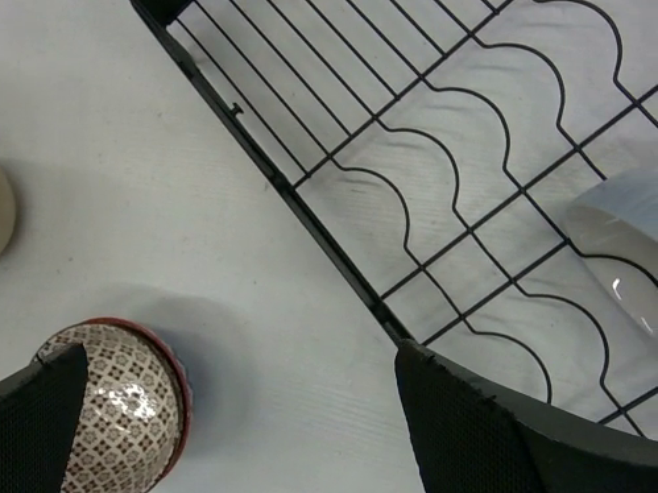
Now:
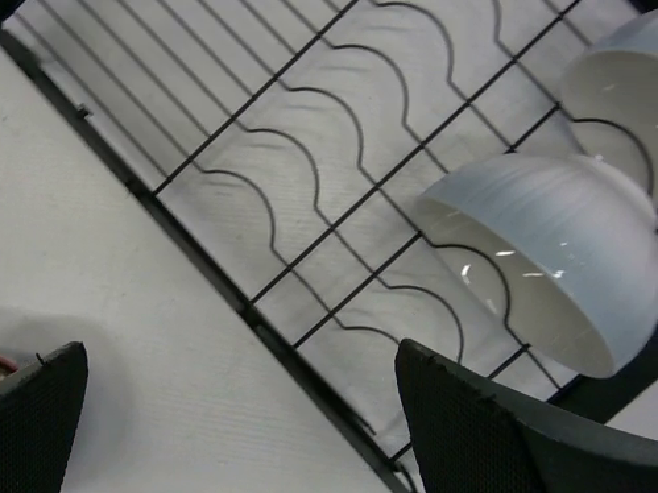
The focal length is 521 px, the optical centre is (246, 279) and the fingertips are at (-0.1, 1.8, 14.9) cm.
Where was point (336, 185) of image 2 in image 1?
[477, 187]
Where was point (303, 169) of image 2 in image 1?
[443, 170]
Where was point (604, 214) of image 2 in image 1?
out of view
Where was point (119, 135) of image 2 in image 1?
[263, 131]
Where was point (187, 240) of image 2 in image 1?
[322, 234]
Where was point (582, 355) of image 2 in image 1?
out of view
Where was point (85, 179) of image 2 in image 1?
[227, 172]
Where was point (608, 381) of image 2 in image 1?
out of view
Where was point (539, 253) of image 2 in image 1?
out of view
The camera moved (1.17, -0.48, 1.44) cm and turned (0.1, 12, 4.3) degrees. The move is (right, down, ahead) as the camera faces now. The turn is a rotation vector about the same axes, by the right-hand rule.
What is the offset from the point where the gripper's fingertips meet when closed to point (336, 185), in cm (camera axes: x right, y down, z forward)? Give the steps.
In image 1: (477, 187)
Lens distortion: small, but the shift is too small to rely on once the turn is undone
Depth: about 32.1 cm
Right of the camera = (x - centre x) * depth / focal length = (336 - 246) * 32.1 / 521 = 5.5 cm
Down from the camera = (y - centre y) * depth / focal length = (185 - 279) * 32.1 / 521 = -5.8 cm
From the fingertips = (right, down, depth) - fingertips = (5.5, -5.8, 32.1) - (-0.1, 1.8, 14.9) = (5.6, -7.6, 17.2) cm
Would the fingertips close on that exact spot? no
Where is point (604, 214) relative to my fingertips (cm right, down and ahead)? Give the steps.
In image 1: out of view, so can't triangulate
Depth: about 20.1 cm
Right of the camera: about 14.0 cm
Down from the camera: about -2.6 cm
From the fingertips = (right, down, depth) - fingertips = (14.0, -2.6, 20.1) - (-0.1, 1.8, 14.9) = (14.1, -4.4, 5.2) cm
Would the fingertips close on that exact spot? no
